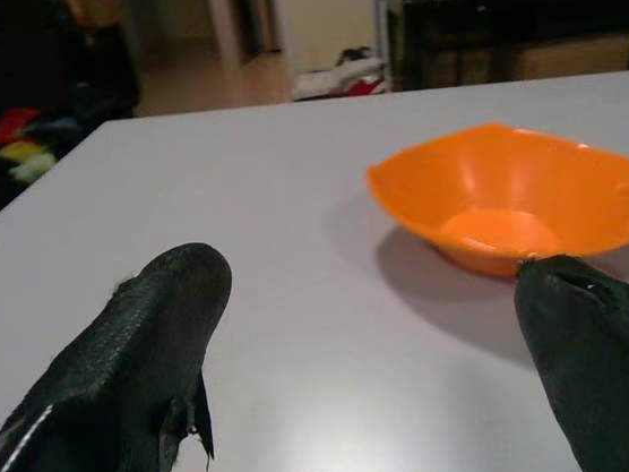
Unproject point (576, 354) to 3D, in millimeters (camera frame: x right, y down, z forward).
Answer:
(45, 20, 77)

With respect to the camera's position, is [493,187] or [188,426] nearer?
[188,426]

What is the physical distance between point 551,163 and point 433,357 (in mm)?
191

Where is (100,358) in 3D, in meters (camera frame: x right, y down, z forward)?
(-0.029, 0.016, 0.063)

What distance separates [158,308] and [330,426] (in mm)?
186

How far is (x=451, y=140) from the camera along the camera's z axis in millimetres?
375

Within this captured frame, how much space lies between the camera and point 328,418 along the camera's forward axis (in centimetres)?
23.8

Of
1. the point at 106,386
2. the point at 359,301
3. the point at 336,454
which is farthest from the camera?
the point at 359,301

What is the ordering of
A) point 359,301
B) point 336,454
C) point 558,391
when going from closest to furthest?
point 558,391
point 336,454
point 359,301

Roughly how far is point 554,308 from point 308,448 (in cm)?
17.6

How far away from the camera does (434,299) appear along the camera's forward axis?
29.8cm

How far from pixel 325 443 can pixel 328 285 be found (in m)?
0.115

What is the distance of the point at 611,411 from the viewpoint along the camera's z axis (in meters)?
0.069

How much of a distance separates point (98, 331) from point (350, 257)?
11.05 inches

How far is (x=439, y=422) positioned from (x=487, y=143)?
9.33 inches

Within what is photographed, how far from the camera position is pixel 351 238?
35.9 centimetres

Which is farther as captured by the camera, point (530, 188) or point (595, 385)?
point (530, 188)

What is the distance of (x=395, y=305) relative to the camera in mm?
298

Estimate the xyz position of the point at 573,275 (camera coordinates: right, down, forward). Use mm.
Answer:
(46, 7, 80)

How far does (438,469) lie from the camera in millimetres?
209

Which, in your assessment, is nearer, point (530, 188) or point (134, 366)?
point (134, 366)

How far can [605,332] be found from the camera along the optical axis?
0.070 meters

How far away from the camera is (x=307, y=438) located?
0.230 metres
